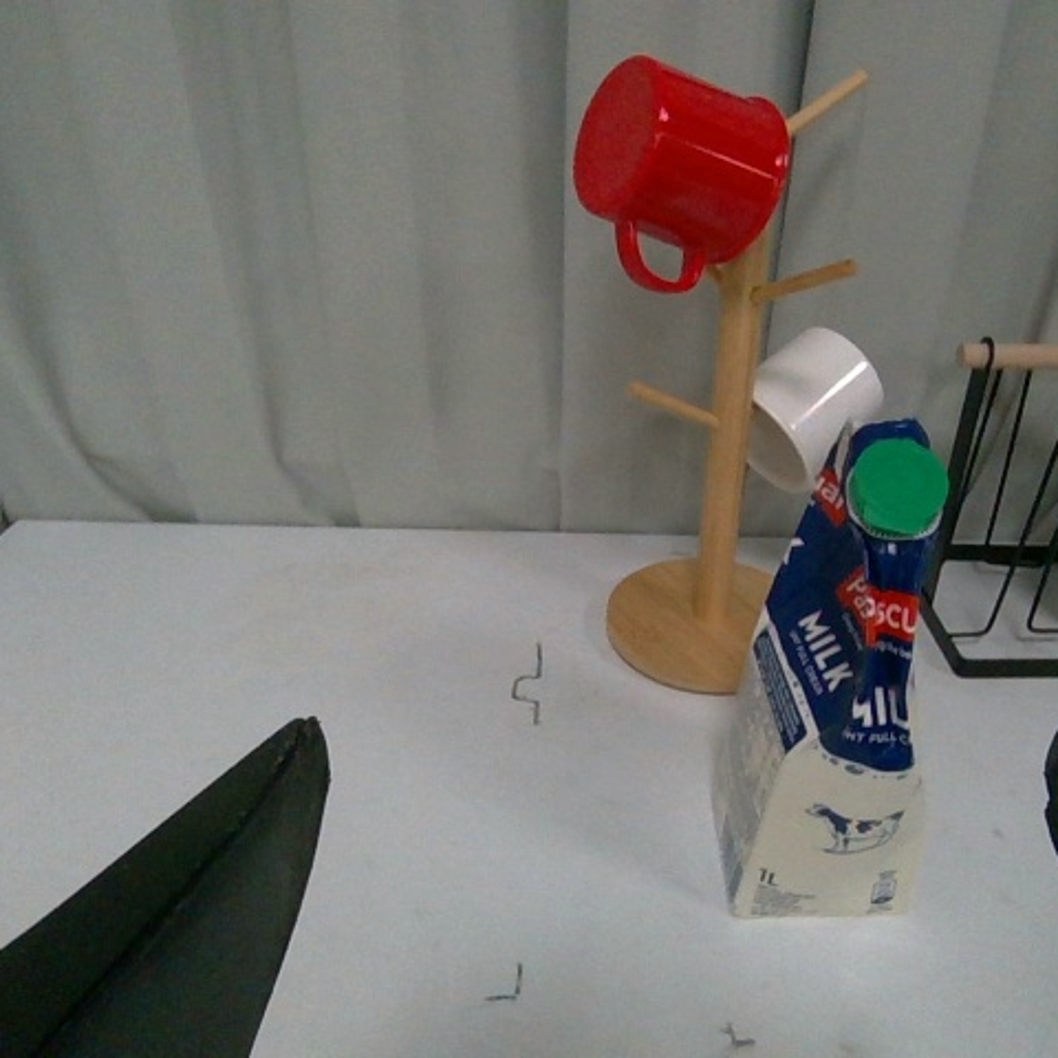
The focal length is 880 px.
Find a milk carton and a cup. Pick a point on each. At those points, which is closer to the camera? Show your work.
Milk carton: pixel (818, 792), depth ~ 31.8 cm
Cup: pixel (682, 159), depth ~ 35.3 cm
Comparison: 31.8 < 35.3
Answer: milk carton
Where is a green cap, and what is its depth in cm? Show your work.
Position in the image: (895, 486)
Edge pixels: (851, 471), (941, 501)
Size in pixels = sqrt((941 - 851)**2 + (501 - 471)**2) = 95 px
True size ~ 2.9 cm
Depth = focal length * true size / size in pixels = 880 * 2.9 / 95 = 26.9 cm
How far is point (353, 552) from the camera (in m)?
0.616
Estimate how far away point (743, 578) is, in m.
0.572
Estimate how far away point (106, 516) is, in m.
0.640
